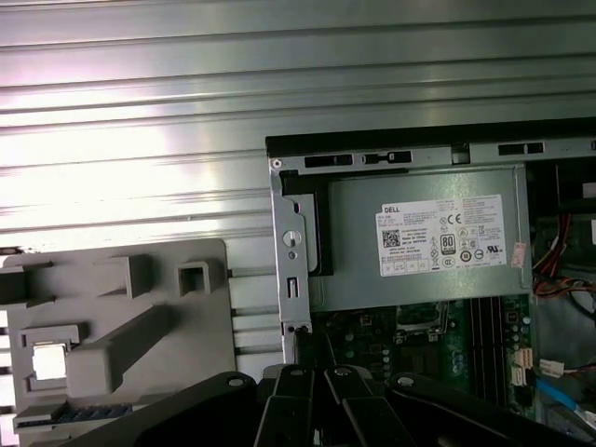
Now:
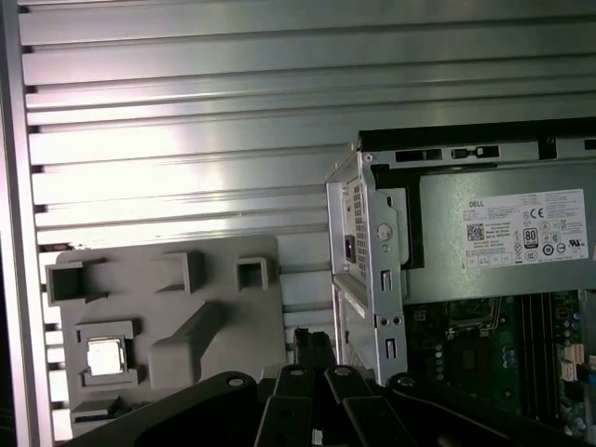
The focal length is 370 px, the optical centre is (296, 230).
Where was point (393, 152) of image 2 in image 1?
[302, 157]
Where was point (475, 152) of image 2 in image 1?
[387, 157]
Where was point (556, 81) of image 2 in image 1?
[508, 84]
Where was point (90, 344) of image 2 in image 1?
[36, 348]
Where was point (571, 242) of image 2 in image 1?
[489, 248]
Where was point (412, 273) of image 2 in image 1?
[325, 280]
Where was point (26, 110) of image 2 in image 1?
out of view
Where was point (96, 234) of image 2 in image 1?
[44, 237]
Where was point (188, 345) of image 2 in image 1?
[105, 352]
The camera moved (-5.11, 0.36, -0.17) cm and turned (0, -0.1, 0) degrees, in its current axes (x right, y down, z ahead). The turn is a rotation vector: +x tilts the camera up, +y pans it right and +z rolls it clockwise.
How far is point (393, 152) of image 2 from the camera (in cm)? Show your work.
In image 1: (302, 157)
Lens distortion: small
With the camera's turn undone = (302, 157) rotated by (0, 0.1, 0) degrees = (303, 157)
Shift in x = 303 - 393 = -90 px
Pixels from centre = 303 - 296 = 7 px
Depth = (focal length * move right - pixels from centre * move ahead) / shift = (370 * (-5.11) - 7 * (-0.17)) / (-90) = (-1890.7 - (-1.19)) / (-90) = -1889.51 / (-90) = 21.0 cm
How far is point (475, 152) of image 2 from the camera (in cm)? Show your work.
In image 1: (387, 157)
Lens distortion: small
With the camera's turn undone = (387, 157) rotated by (0, 0.1, 0) degrees = (388, 157)
Shift in x = 388 - 475 = -87 px
Pixels from centre = 388 - 296 = 92 px
Depth = (focal length * move right - pixels from centre * move ahead) / shift = (370 * (-5.11) - 92 * (-0.17)) / (-87) = (-1890.7 - (-15.64)) / (-87) = -1875.06 / (-87) = 21.6 cm
